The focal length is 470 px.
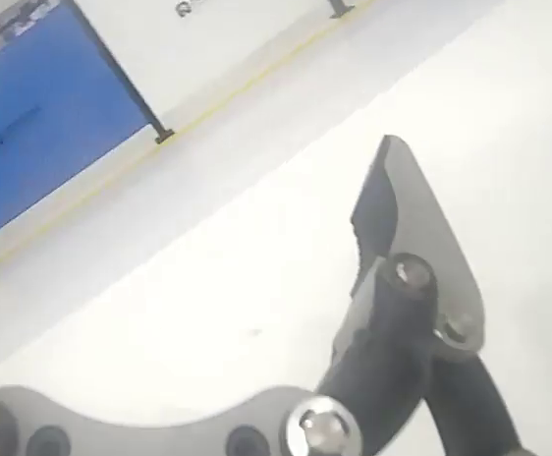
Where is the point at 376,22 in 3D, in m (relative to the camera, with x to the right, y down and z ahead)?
(0.599, -1.177, 2.741)

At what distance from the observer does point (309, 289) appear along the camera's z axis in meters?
0.379

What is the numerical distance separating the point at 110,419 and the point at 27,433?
13.56 inches

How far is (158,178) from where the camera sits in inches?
104.03

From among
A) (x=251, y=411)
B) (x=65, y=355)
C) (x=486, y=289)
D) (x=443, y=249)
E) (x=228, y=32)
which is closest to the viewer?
(x=251, y=411)

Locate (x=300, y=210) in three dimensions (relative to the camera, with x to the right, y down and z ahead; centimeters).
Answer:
(2.2, -1.6, 45.5)

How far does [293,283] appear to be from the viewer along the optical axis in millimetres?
392

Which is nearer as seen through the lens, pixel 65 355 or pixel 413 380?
pixel 413 380

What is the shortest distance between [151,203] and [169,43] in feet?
3.837

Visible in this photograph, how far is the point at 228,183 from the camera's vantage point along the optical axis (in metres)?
2.183

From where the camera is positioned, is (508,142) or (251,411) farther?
(508,142)

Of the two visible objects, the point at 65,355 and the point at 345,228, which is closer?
the point at 345,228

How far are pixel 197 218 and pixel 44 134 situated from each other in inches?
56.59

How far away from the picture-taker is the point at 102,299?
50.0 centimetres

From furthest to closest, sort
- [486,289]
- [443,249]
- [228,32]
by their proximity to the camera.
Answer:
1. [228,32]
2. [486,289]
3. [443,249]

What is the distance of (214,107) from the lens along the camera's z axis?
3.060 m

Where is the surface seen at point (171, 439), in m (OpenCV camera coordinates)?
(-0.014, 0.028, 0.066)

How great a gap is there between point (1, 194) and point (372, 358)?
3334mm

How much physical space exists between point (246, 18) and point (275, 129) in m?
1.117

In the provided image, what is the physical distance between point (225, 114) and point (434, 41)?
3.977ft

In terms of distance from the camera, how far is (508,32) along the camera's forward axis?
505 millimetres

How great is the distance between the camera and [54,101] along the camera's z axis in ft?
8.899

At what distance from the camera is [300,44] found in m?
3.125
